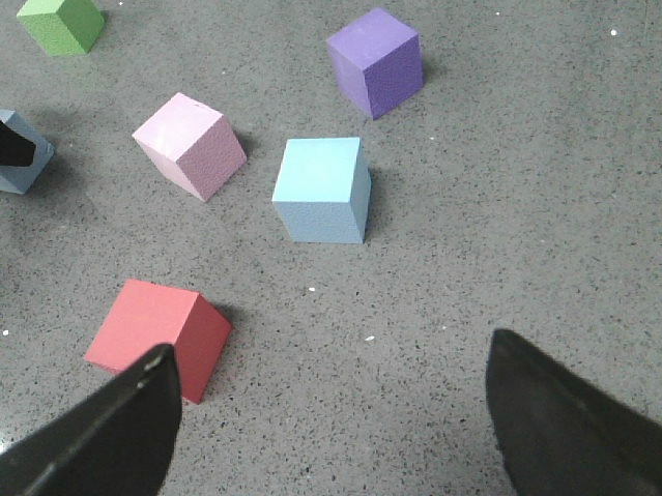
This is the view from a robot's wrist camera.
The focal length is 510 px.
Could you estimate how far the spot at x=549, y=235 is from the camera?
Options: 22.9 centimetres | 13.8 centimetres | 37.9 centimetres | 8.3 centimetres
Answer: 37.9 centimetres
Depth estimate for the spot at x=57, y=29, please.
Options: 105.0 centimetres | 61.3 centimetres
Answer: 61.3 centimetres
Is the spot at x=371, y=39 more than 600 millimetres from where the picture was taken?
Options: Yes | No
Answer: No
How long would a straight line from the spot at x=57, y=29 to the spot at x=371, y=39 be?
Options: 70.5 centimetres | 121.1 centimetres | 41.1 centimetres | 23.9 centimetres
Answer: 41.1 centimetres
